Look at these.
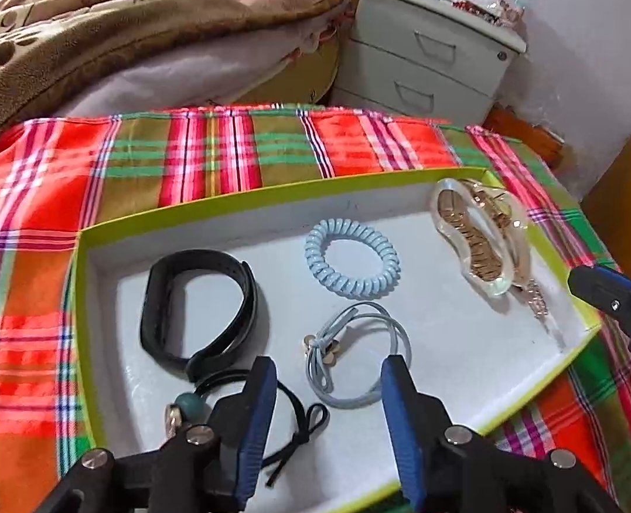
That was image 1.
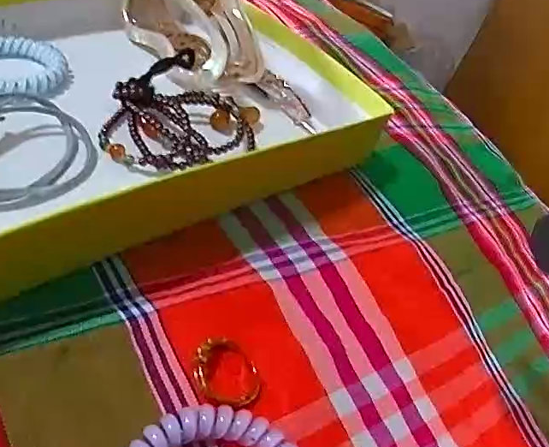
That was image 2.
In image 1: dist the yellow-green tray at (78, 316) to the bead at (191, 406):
6.1 centimetres
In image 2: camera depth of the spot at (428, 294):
21.2 centimetres
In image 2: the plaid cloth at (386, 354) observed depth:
18.0 centimetres
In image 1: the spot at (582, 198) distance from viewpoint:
116.3 centimetres
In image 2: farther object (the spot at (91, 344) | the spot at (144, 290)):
the spot at (144, 290)
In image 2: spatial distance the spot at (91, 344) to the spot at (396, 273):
12.6 centimetres
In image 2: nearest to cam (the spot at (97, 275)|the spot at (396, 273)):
the spot at (97, 275)
